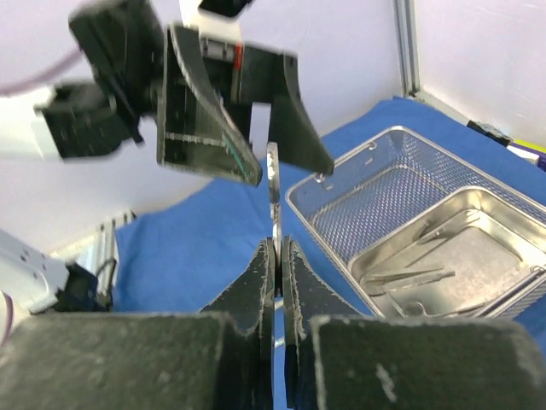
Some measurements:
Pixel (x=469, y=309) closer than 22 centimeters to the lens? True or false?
false

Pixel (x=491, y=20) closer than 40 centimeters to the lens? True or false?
false

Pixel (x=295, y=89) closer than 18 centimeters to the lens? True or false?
false

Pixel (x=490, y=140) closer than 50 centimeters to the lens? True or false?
false

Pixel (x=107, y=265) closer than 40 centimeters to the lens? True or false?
false

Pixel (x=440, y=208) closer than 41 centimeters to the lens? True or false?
false

